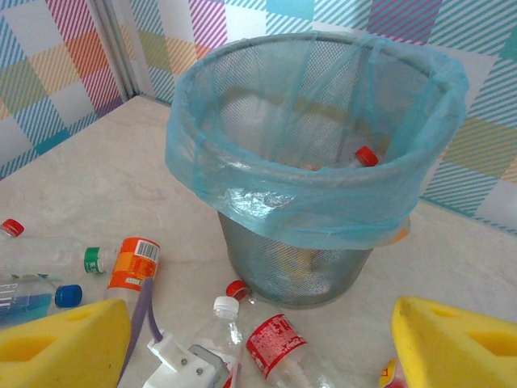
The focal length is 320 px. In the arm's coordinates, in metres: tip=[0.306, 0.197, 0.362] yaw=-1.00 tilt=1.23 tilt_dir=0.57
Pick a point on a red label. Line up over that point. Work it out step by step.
Red label: pixel (275, 339)
Where the gripper would land: below the picture
Error right in the picture ≈ 0.022 m
Error up in the picture ≈ 0.097 m
Picture right, in the arm's axes = (cos(yaw), sin(yaw)) = (cos(-1.00), sin(-1.00)) = (0.540, -0.841)
Picture up, in the arm's axes = (-sin(yaw), cos(yaw)) = (0.841, 0.540)
Move = error right * picture right + error up * picture up = 0.022 * (0.540, -0.841) + 0.097 * (0.841, 0.540) = (0.093, 0.034) m
New position = tip + move = (0.306, 0.197) + (0.093, 0.034) = (0.399, 0.231) m
Distance to move = sqrt(0.093^2 + 0.034^2) = 0.099 m
Lined up before moving (within 0.02 m)? 0.099 >= 0.02, so no
